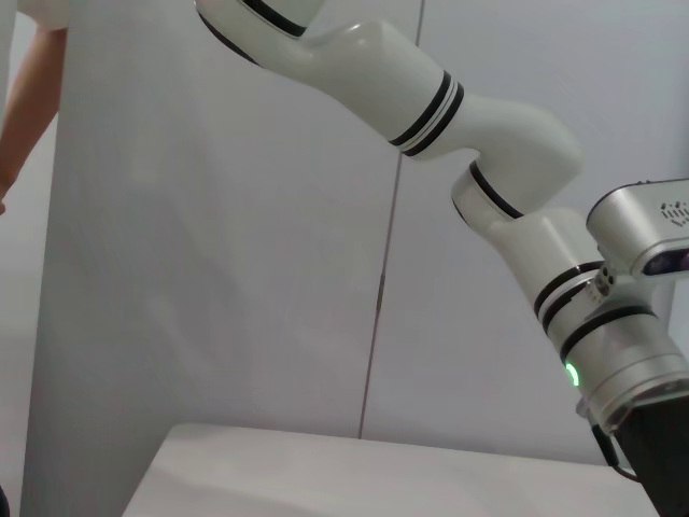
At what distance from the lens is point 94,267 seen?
2.327ft

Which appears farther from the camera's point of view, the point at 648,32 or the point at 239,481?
the point at 648,32

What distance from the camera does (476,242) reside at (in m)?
0.79

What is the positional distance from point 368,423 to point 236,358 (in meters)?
0.18

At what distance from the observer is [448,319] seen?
0.80m

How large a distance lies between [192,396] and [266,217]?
0.731ft

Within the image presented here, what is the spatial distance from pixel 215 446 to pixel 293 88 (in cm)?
40.0

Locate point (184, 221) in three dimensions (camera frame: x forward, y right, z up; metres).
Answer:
(0.722, -0.185, 0.043)

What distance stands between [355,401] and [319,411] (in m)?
0.04

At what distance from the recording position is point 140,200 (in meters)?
0.71

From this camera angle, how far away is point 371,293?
0.78 m

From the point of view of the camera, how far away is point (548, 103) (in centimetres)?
78.0

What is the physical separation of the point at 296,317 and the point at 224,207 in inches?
5.92

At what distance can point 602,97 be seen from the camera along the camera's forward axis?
788 mm

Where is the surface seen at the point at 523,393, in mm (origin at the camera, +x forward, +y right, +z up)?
(818, 215, -166)

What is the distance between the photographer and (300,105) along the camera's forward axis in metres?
0.74

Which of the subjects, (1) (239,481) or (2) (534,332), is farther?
(2) (534,332)

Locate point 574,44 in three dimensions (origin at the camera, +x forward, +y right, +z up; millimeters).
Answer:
(772, 261, 253)

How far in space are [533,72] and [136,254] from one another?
0.50 metres

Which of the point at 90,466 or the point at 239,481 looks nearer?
the point at 239,481

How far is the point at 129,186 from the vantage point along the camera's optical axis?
70.7 cm
